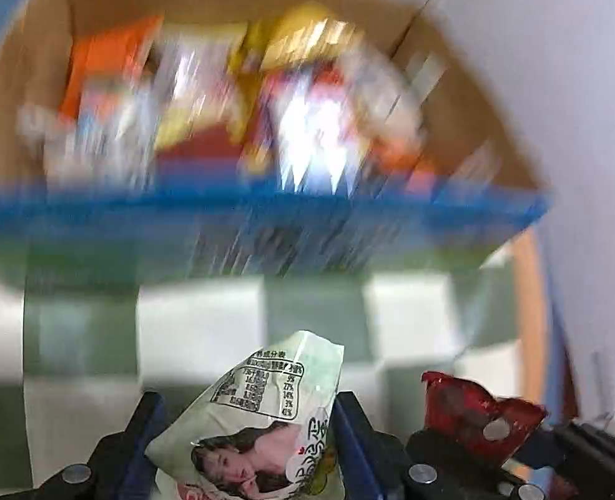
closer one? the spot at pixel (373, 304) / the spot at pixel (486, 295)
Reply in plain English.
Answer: The spot at pixel (373, 304), by the look of it.
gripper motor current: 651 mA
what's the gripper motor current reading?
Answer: The gripper motor current is 651 mA.
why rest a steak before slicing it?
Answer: So it keeps more of its juices
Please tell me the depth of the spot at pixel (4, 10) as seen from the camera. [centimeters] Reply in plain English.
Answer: It's about 64.9 cm away.
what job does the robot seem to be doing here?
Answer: Moving snack packets to or from a box
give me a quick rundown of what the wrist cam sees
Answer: A pale packet with a picture of a woman on it is between the dark gripper fingers, and a shiny red wrapper is off to the right. Behind them is an open cardboard box with a blue front edge, filled with colorful packaged items that look blurry. The surface underneath has a green and white checkered pattern.
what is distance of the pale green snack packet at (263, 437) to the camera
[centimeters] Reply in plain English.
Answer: Maybe 8.7 cm.
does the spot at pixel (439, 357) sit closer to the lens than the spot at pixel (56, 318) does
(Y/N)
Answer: N.
